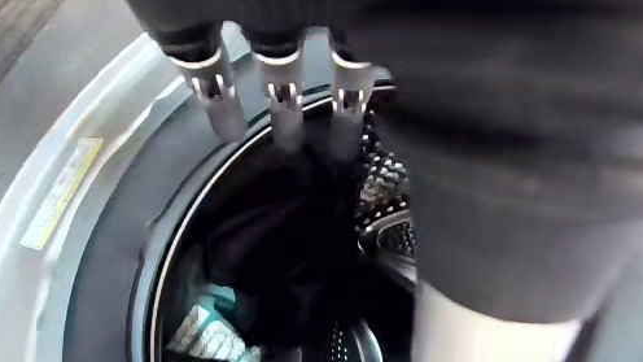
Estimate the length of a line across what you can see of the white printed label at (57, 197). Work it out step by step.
Physical span ≈ 8.1 cm
Edges: (29, 248), (92, 138)
Span in the image = √((92 − 29)² + (248 − 138)²) = 127 px
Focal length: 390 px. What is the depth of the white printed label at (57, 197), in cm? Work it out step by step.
Depth = focal length × physical span ÷ span in the image = 390 × 8.1 ÷ 127 = 24.9 cm
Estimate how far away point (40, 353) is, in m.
0.219
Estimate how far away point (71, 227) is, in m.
0.249
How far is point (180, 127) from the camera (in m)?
0.273
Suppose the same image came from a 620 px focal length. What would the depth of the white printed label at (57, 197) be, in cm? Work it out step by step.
Depth = focal length × physical span ÷ span in the image = 620 × 8.1 ÷ 127 = 39.5 cm
